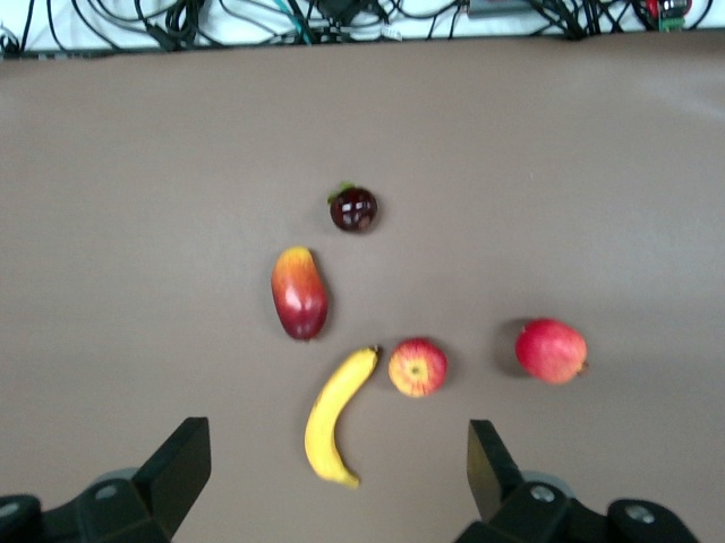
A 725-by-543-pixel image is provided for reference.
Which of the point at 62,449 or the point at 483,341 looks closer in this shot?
the point at 483,341

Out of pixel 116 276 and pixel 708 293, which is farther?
pixel 116 276

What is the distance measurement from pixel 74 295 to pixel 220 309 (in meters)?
0.22

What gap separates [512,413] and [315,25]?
22.96 inches

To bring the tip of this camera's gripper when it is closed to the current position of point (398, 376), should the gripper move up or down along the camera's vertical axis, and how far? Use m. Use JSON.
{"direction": "down", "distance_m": 0.058}

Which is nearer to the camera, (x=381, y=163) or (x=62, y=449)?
(x=381, y=163)

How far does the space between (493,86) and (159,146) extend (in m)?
0.47

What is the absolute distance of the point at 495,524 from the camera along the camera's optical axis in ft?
0.29

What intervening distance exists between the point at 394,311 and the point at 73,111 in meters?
0.55

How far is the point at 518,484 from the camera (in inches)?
4.44

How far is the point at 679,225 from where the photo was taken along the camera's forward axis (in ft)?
1.83

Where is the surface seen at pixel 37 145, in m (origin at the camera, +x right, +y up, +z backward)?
(-0.485, 0.194, -0.643)

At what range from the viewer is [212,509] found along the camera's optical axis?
0.62 m

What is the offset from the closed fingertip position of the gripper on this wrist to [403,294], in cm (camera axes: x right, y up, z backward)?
(6.1, 3.8, -42.9)

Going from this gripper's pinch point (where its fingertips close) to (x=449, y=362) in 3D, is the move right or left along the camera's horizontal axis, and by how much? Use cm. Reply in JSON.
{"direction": "right", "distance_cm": 12.1}

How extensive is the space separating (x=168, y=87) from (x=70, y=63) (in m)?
0.16

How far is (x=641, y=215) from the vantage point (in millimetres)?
561

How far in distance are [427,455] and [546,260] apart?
0.997ft

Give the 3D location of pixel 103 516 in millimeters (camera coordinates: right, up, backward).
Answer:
(-57, -52, -94)

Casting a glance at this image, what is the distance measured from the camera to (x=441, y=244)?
0.59 m

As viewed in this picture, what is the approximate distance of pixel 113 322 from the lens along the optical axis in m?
0.63

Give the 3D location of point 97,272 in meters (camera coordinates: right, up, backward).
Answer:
(-0.390, 0.006, -0.634)

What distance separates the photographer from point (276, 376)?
611 millimetres

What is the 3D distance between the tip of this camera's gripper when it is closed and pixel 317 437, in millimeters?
434

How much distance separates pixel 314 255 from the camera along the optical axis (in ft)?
1.99
